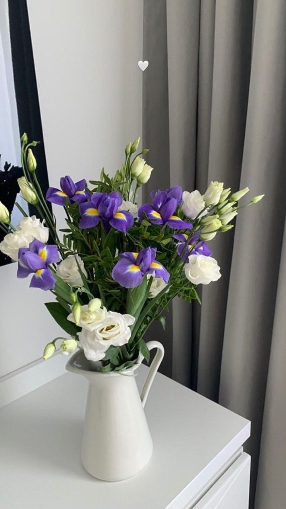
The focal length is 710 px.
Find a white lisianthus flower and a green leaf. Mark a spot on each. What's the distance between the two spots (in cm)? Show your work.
White lisianthus flower: at (106, 335), depth: about 98.0 cm
Green leaf: at (136, 298), depth: about 105.2 cm
Gap in the image plane: about 6.2 cm
Depth gap = 105.2 - 98.0 = 7.2 cm
Straight-line distance = sqrt(gap in the image plane^2 + depth gap^2) = sqrt(6.2^2 + 7.2^2) = 9.5 cm
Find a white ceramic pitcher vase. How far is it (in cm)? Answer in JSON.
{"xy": [116, 418], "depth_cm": 113.3}
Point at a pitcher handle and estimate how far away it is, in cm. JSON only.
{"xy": [152, 368], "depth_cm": 120.9}
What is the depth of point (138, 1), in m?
1.50
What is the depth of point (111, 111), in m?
1.52
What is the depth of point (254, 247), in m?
1.35
